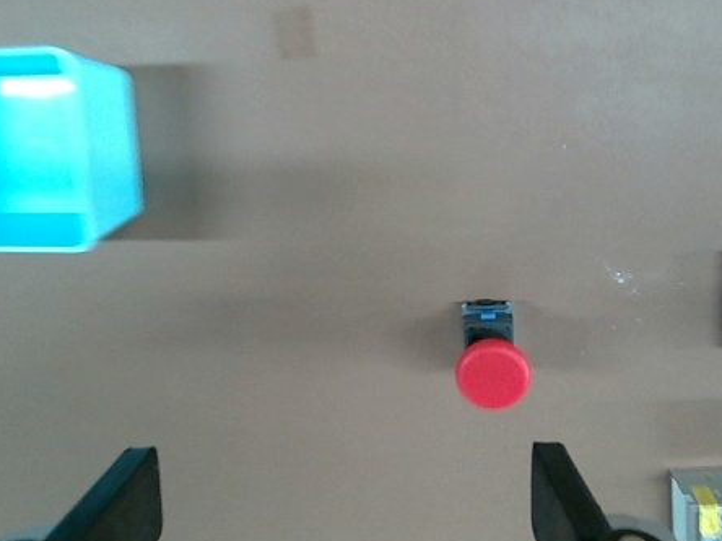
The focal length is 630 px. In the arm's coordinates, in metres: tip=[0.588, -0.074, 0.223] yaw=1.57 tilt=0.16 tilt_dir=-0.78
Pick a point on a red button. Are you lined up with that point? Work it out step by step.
Red button: pixel (493, 369)
Spot straight below the gripper: (415, 244)
Error right in the image ≈ 0.045 m
Error up in the image ≈ -0.047 m
Image right, in the arm's axes = (cos(yaw), sin(yaw)) = (cos(1.57), sin(1.57)) = (0.001, 1.000)
Image up, in the arm's axes = (-sin(yaw), cos(yaw)) = (-1.000, 0.001)
Move = error right × image right + error up × image up = 0.045 × (0.001, 1.000) + (-0.047) × (-1.000, 0.001) = (0.047, 0.045) m
Goal = tip + move = (0.588, -0.074) + (0.047, 0.045) = (0.635, -0.029) m
Distance to move = √(0.047² + 0.045²) = 0.065 m
Lined up (within 0.02 m)? 0.065 ≥ 0.02, so no
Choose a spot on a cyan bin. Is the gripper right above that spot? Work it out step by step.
Cyan bin: pixel (2, 150)
Spot straight below the gripper: (415, 244)
Error right in the image ≈ -0.269 m
Error up in the image ≈ 0.063 m
Image right, in the arm's axes = (cos(yaw), sin(yaw)) = (cos(1.57), sin(1.57)) = (0.001, 1.000)
Image up, in the arm's axes = (-sin(yaw), cos(yaw)) = (-1.000, 0.001)
Move = error right × image right + error up × image up = -0.269 × (0.001, 1.000) + 0.063 × (-1.000, 0.001) = (-0.063, -0.269) m
Goal = tip + move = (0.588, -0.074) + (-0.063, -0.269) = (0.525, -0.343) m
Distance to move = √((-0.063)² + (-0.269)²) = 0.276 m
Lined up (within 0.02 m)? 0.276 ≥ 0.02, so no
